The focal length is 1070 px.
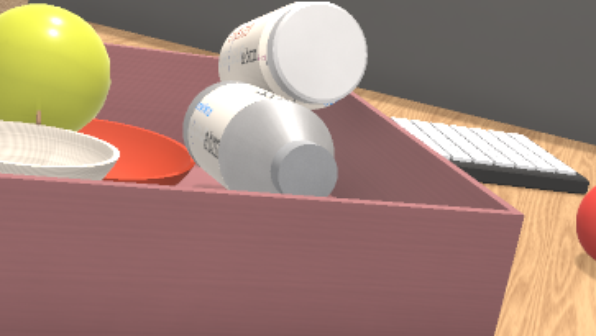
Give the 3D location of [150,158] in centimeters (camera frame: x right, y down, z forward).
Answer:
(-9.4, -0.6, 68.4)

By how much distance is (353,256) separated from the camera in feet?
1.621

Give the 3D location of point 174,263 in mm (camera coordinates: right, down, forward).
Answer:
(-53, 41, 467)

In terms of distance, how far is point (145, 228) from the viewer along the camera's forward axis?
458 mm

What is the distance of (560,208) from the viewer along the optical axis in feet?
2.703

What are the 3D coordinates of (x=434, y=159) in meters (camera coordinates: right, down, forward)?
(0.077, -0.005, 0.599)

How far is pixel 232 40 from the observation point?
69.6cm

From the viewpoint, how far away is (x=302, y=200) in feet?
1.564

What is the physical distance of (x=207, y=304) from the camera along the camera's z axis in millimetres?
479

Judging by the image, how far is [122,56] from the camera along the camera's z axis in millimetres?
732

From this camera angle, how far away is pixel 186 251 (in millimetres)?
467

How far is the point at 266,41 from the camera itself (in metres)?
0.633
